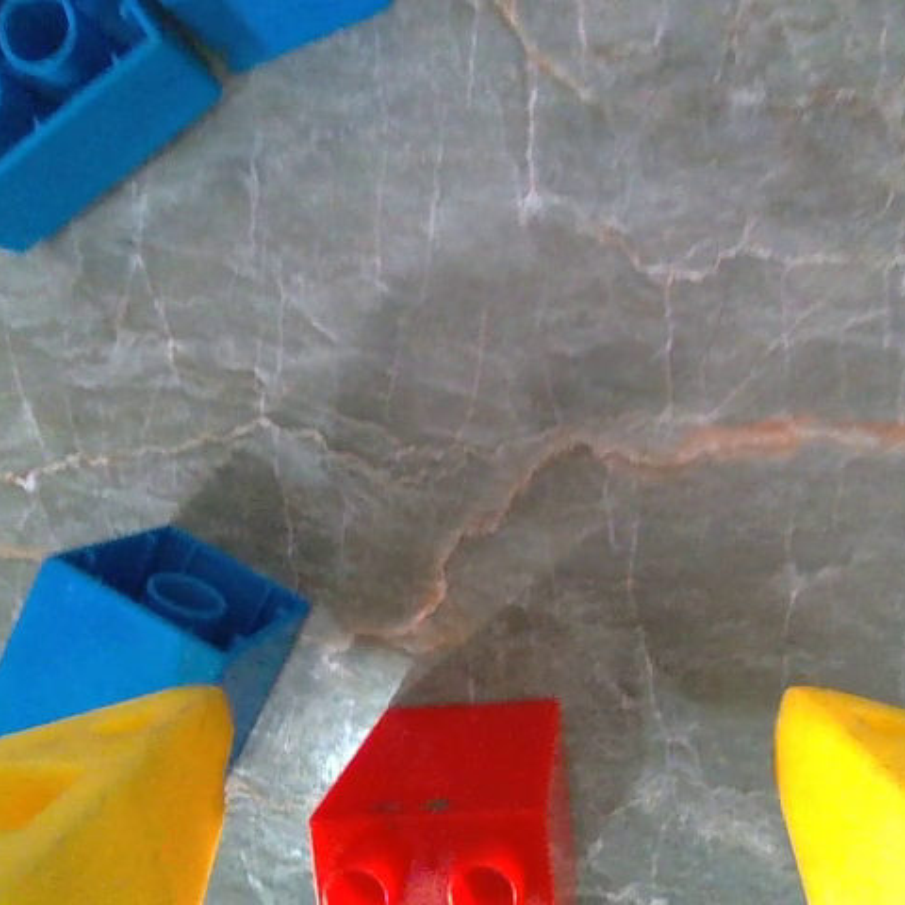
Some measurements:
Q: To carry something from the blue lego at (138, 632) over to the red lego at (442, 802), which direction in the camera image does the arm travel, right or left?
A: right
Q: If the picture were reflected across its vertical centre line, is the blue lego at (138, 632) then to the right or left of the red lego at (442, 802)?
A: right
